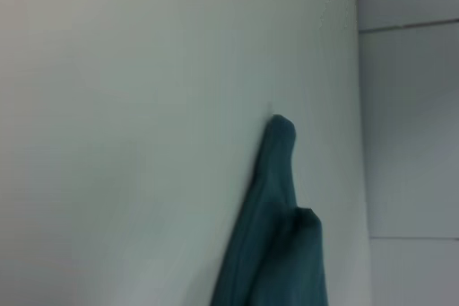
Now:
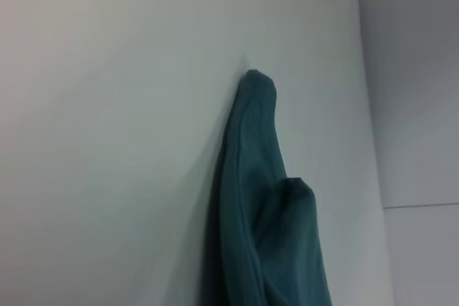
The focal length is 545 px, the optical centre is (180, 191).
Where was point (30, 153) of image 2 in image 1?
[142, 180]
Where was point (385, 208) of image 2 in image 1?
[371, 238]
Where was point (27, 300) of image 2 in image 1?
[135, 286]
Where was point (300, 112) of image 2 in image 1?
[307, 148]
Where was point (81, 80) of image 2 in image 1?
[170, 127]
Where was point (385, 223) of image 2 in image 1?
[369, 253]
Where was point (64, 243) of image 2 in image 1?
[156, 247]
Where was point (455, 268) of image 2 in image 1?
[433, 300]
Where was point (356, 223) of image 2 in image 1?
[345, 251]
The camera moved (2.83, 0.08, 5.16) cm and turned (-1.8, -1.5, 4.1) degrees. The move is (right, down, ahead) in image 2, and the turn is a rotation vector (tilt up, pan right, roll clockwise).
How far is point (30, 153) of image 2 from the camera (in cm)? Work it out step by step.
In image 1: (142, 180)
Lens distortion: small
Without the rotation = (142, 180) rotated by (1.8, 1.5, -4.1) degrees = (155, 165)
Disparity in x = 155 − 30 = 125 px
Pixels from centre = 155 − 180 = -25 px
Depth = (focal length × move right − pixels from centre × move ahead) / disparity = (545 × 2.83 − (-25) × 5.16) / 125 = (1542.35 − (-129)) / 125 = 1671.35 / 125 = 13.4 cm
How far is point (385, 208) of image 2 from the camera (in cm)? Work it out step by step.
In image 1: (371, 238)
Lens distortion: small
Without the rotation = (371, 238) rotated by (1.8, 1.5, -4.1) degrees = (389, 207)
Disparity in x = 389 − 385 = 4 px, too small to triangulate
Depth ≈ 99.5 cm
